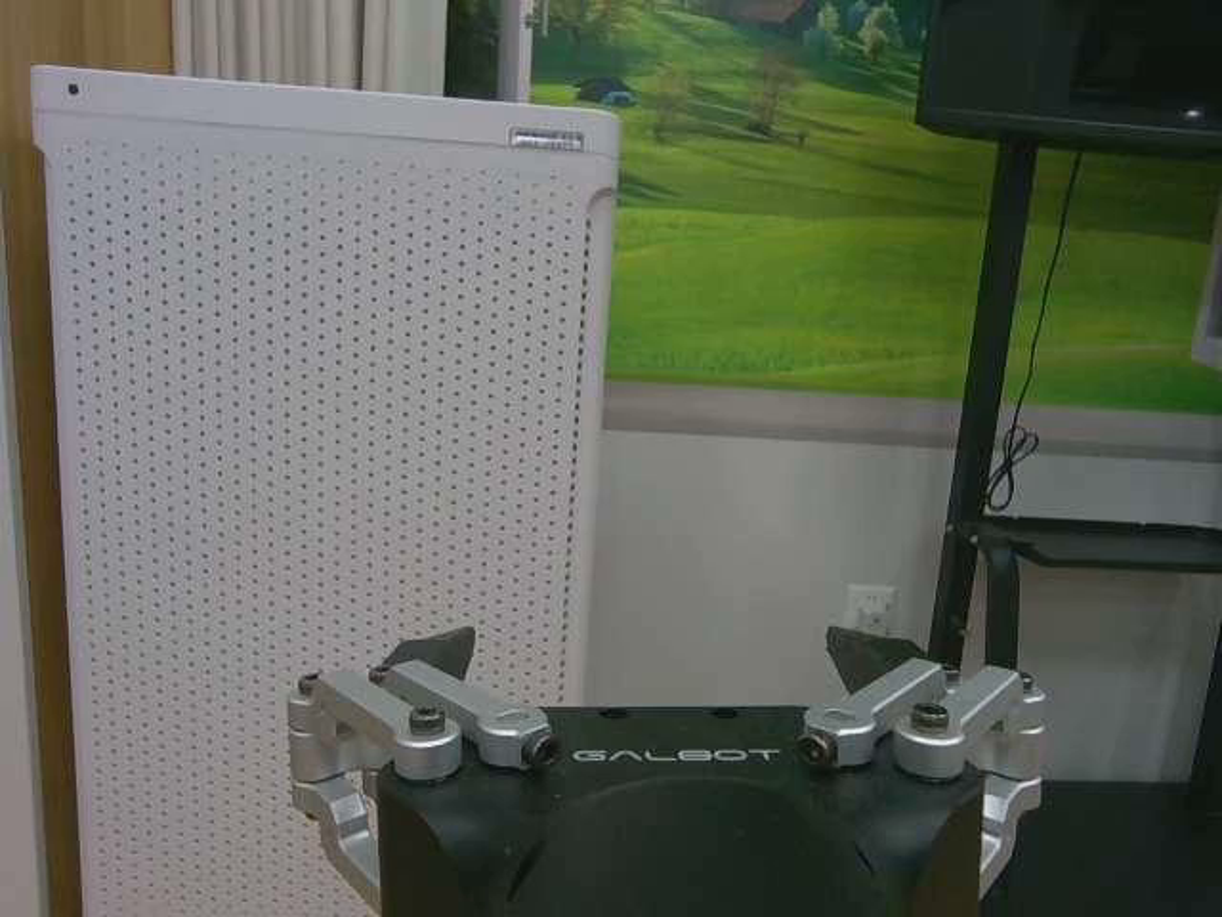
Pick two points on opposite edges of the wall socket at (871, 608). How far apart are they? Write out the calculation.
Real span ≈ 8.7 cm
Opposite edges: (846, 605), (893, 611)
Apparent span = √((893 - 846)² + (611 - 605)²) = 47 px
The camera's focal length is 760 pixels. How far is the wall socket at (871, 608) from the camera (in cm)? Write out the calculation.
Depth = focal length × real span / apparent span = 760 × 8.7 / 47 = 140.7 cm
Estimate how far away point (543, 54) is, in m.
1.194
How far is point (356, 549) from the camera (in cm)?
78.3
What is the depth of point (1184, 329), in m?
1.294
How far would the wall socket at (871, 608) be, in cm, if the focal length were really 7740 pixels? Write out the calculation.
Depth = focal length × real span / apparent span = 7740 × 8.7 / 47 = 1432.7 cm
